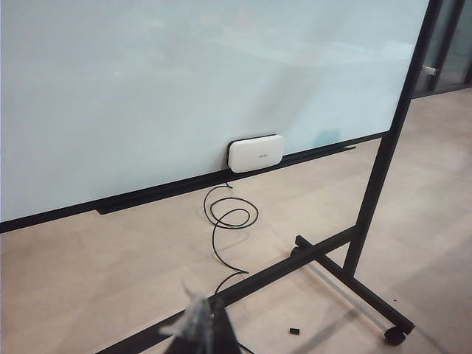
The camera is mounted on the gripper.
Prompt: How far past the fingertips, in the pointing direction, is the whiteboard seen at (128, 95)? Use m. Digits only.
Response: 0.413

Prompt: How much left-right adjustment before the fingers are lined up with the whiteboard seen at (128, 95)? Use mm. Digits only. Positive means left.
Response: 158

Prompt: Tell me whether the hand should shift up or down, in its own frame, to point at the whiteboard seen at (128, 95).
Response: down

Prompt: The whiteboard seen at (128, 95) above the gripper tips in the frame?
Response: yes

